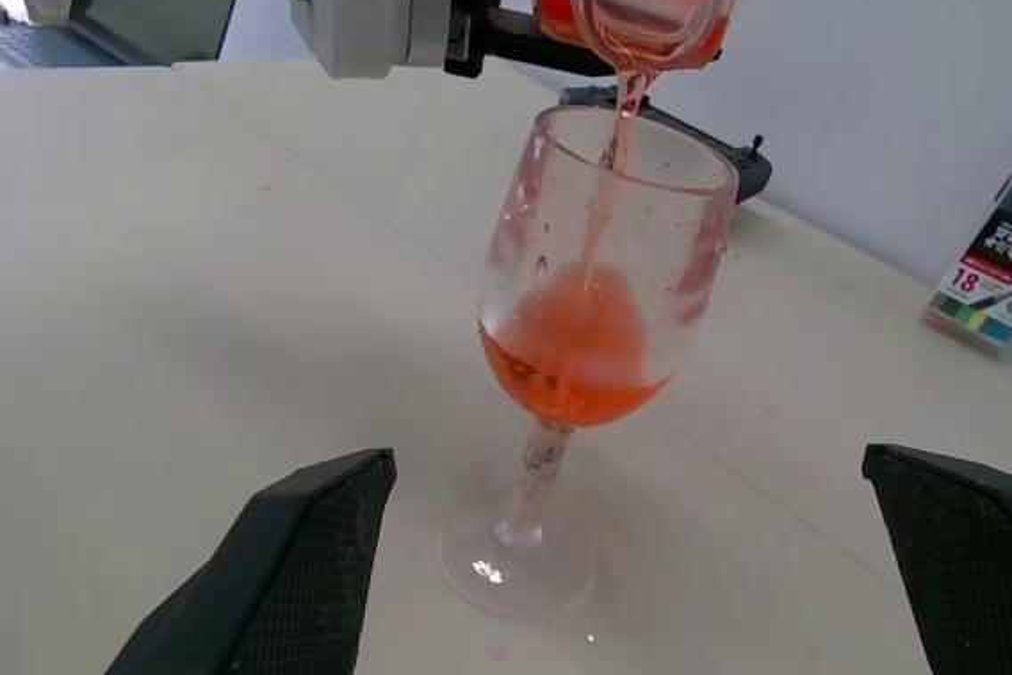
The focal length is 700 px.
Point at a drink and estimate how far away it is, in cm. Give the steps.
Pixel: (567, 355)
Opposite edges: (505, 387), (642, 319)
Span in the image = sqrt((642 - 505)^2 + (387 - 319)^2) = 153 px
True span ≈ 4.8 cm
Depth = focal length * true span / span in the image = 700 * 4.8 / 153 = 22.0 cm
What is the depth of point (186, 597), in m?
0.063
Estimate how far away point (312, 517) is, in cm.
7.4
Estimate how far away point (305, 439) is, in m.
0.302
